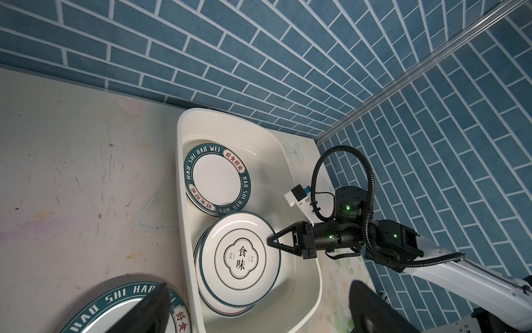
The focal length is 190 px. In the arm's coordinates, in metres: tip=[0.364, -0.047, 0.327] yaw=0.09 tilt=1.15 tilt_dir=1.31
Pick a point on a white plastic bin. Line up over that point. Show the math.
White plastic bin: pixel (285, 309)
Spot straight below the gripper: (140, 304)
Error right in the picture ≈ 0.299 m
Error up in the picture ≈ -0.009 m
Picture right, in the arm's axes = (cos(yaw), sin(yaw)) = (cos(0.09), sin(0.09)) = (0.996, 0.090)
Picture up, in the arm's axes = (-sin(yaw), cos(yaw)) = (-0.090, 0.996)
Move = error right × picture right + error up × picture up = 0.299 × (0.996, 0.090) + (-0.009) × (-0.090, 0.996) = (0.299, 0.018) m
New position = tip + move = (0.364, -0.047) + (0.299, 0.018) = (0.663, -0.029) m
Distance to move = √(0.299² + 0.018²) = 0.300 m
Lined up already (within 0.02 m)? 0.300 ≥ 0.02, so no
